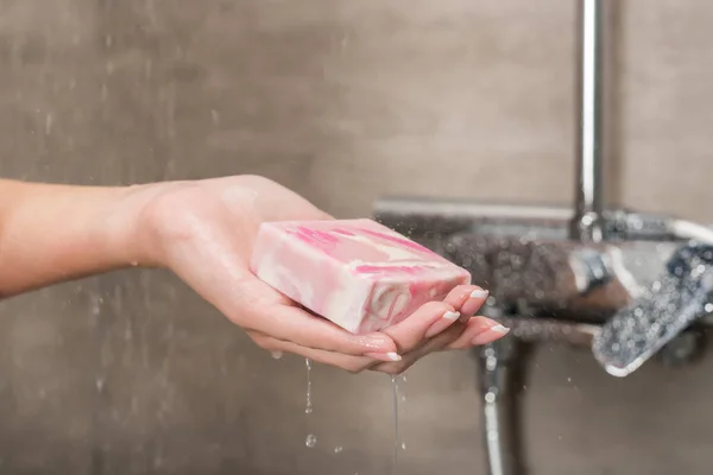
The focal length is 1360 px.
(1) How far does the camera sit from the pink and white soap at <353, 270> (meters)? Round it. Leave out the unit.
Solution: 0.55
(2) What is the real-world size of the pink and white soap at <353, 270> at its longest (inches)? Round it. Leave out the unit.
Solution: 4
